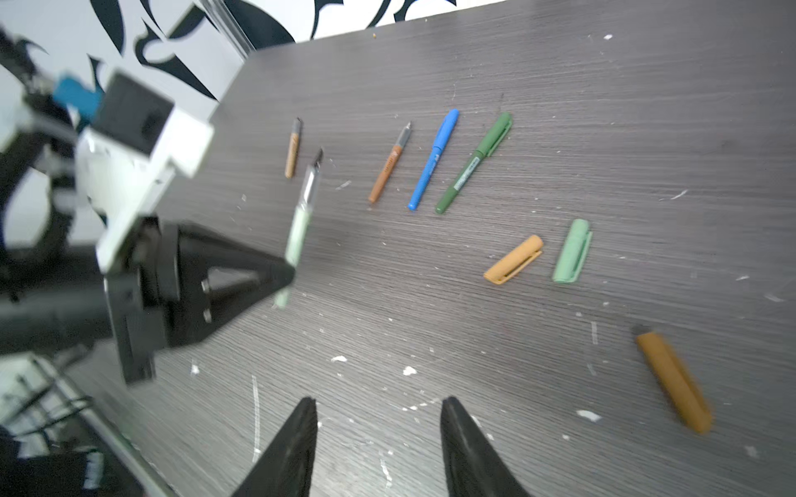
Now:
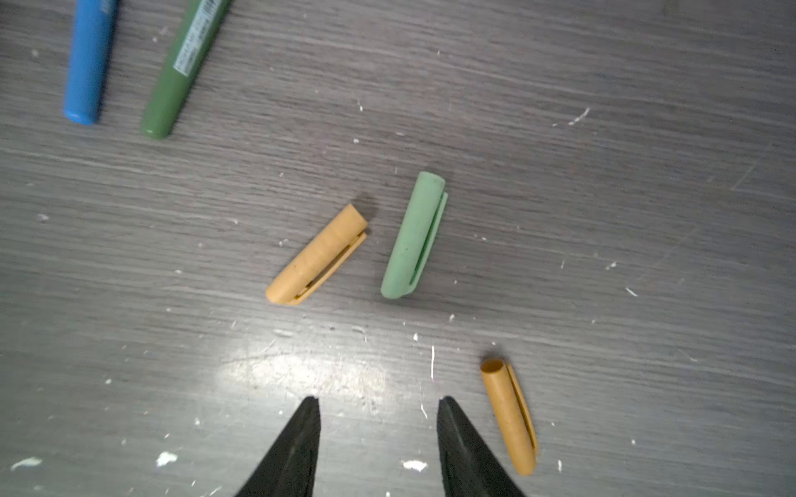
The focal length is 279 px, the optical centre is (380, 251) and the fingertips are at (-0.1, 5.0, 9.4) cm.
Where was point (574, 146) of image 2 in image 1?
[680, 209]
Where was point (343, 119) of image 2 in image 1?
[526, 203]
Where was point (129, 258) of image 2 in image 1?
[415, 261]
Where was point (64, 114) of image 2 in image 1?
[406, 207]
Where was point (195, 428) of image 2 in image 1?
[429, 354]
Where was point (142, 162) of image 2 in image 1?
[429, 223]
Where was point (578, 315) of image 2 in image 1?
[721, 311]
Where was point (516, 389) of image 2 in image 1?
[674, 357]
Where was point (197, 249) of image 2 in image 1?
[447, 258]
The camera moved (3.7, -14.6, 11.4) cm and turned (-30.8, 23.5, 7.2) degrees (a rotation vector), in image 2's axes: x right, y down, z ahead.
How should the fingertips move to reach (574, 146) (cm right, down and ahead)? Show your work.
Match in image 1: (680, 209)
Lens distortion: small
With the camera's turn undone = (680, 209) rotated by (30.8, -23.5, -7.2) degrees = (527, 33)
Parallax in y = 33 - 146 = -113 px
Pixels from centre = 33 - 251 = -218 px
Depth = (focal length × move down - pixels from centre × move ahead) / parallax = (279 × (-14.6) - (-218) × 11.4) / (-113) = (-4073.4 - (-2485.2)) / (-113) = -1588.2 / (-113) = 14.1 cm
Right of the camera ≈ 9.9 cm
Down from the camera ≈ -5.0 cm
From the fingertips = (right, down, depth) - fingertips = (9.9, -5.0, 14.1) - (-0.1, 5.0, 9.4) = (10.0, -10.0, 4.7) cm
Between the fingers? no
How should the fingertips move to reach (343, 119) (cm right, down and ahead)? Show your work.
Match in image 1: (526, 203)
Lens distortion: small
With the camera's turn undone = (526, 203) rotated by (30.8, -23.5, -7.2) degrees = (401, 16)
Parallax in y = 16 - 119 = -103 px
Pixels from centre = 16 - 251 = -235 px
Depth = (focal length × move down - pixels from centre × move ahead) / parallax = (279 × (-14.6) - (-235) × 11.4) / (-103) = (-4073.4 - (-2679)) / (-103) = -1394.4 / (-103) = 13.5 cm
Right of the camera ≈ -1.8 cm
Down from the camera ≈ -6.0 cm
From the fingertips = (right, down, depth) - fingertips = (-1.8, -6.0, 13.5) - (-0.1, 5.0, 9.4) = (-1.7, -11.0, 4.1) cm
Between the fingers? no
